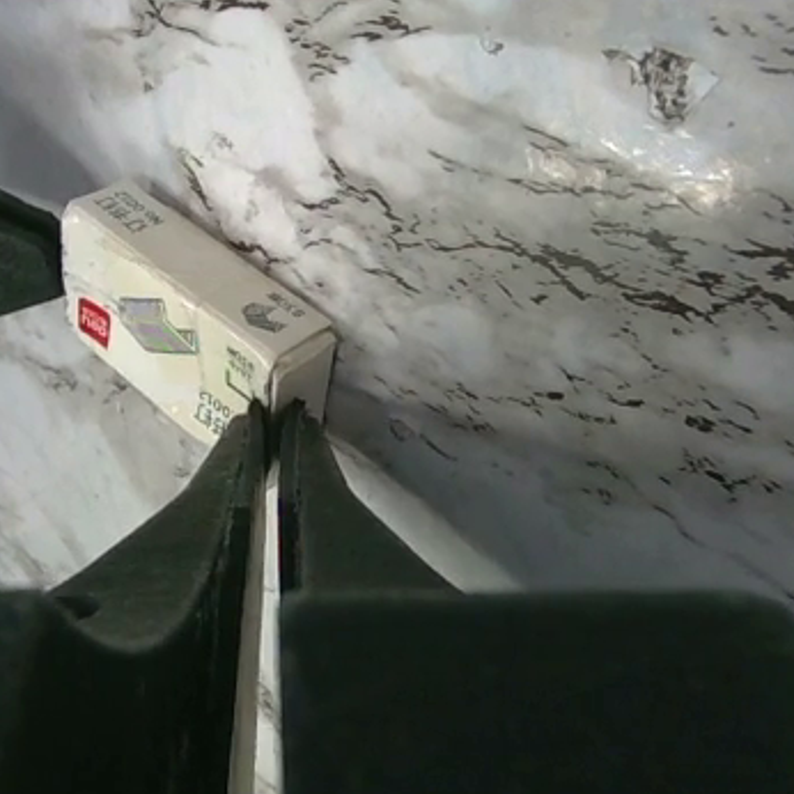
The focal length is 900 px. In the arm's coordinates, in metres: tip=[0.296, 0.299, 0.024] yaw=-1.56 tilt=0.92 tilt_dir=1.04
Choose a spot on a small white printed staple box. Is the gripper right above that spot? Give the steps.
Small white printed staple box: pixel (200, 331)
Where the gripper would land: (327, 415)
Offset right in the picture ~ -0.014 m
Offset up in the picture ~ 0.016 m
Picture right, in the arm's axes = (cos(yaw), sin(yaw)) = (cos(-1.56), sin(-1.56)) = (0.011, -1.000)
Picture up, in the arm's axes = (-sin(yaw), cos(yaw)) = (1.000, 0.011)
Move = offset right * picture right + offset up * picture up = -0.014 * (0.011, -1.000) + 0.016 * (1.000, 0.011) = (0.016, 0.014) m
New position = tip + move = (0.296, 0.299) + (0.016, 0.014) = (0.312, 0.313) m
Length of the move = sqrt(0.016**2 + 0.014**2) = 0.021 m
Lined up (within 0.02 m)? 0.021 >= 0.02, so no
